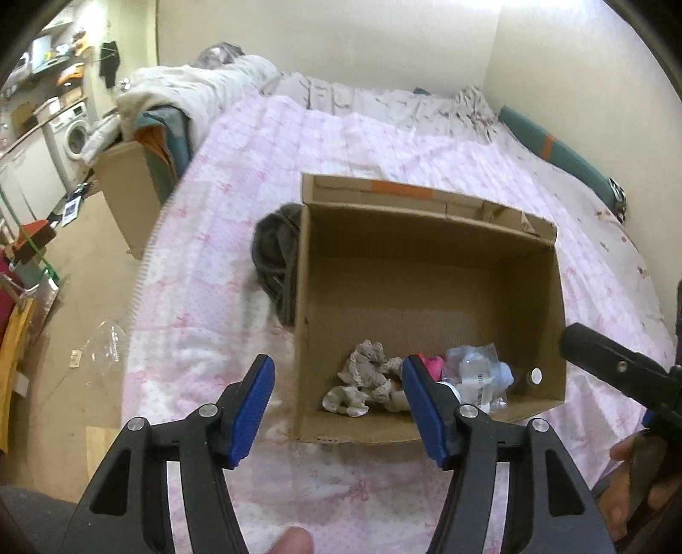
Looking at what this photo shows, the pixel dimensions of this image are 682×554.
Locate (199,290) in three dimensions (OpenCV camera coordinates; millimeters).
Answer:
(-171, 1, 291)

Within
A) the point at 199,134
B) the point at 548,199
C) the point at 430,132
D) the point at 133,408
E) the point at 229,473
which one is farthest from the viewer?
the point at 430,132

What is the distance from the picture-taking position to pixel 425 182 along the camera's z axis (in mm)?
526

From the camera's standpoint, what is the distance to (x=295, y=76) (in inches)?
31.53

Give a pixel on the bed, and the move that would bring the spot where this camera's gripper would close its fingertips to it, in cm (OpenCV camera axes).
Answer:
(384,149), offset (11.5, -38.4, 45.2)

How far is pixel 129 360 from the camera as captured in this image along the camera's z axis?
0.253 m

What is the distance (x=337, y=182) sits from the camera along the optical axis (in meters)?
0.357

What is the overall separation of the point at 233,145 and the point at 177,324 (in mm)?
392

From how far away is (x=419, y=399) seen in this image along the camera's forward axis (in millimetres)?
89

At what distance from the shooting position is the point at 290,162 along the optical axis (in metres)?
0.533

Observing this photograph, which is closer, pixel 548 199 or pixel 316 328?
pixel 316 328

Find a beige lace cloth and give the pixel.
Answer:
(362,375)

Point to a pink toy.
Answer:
(433,365)

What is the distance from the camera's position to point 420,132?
2.606ft

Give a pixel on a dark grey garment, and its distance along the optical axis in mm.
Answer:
(275, 260), 316 mm

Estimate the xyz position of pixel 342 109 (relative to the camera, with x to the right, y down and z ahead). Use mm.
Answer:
(14, -641, 774)

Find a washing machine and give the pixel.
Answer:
(70, 137)

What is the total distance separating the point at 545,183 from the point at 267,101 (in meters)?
1.037

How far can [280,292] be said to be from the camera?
0.304 metres

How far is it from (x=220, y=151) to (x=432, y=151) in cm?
56.1

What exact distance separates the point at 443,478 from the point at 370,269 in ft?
0.812

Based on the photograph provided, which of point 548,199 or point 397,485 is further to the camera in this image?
point 548,199

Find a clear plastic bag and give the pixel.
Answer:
(473, 371)
